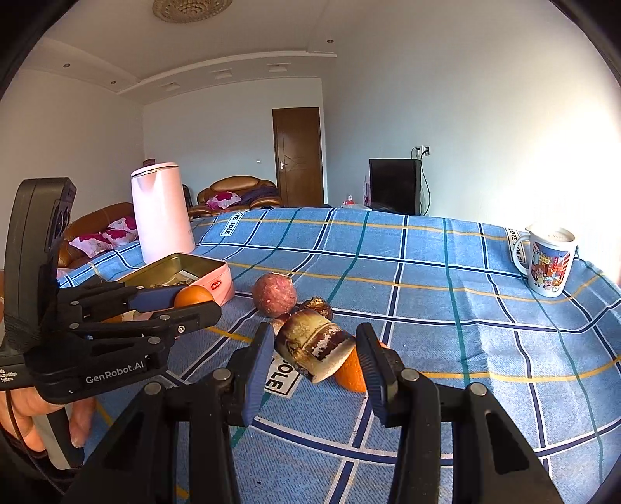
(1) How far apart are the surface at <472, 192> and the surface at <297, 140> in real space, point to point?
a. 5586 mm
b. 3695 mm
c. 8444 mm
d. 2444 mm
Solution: b
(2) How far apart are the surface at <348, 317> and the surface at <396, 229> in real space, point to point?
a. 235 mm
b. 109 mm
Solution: a
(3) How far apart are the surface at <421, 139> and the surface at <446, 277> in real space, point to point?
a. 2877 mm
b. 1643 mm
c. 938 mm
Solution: b
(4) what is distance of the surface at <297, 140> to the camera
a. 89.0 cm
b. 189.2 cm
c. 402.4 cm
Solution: c
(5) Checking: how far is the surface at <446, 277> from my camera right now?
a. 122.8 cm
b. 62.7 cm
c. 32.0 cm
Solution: c
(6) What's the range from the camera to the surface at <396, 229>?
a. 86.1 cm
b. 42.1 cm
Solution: b
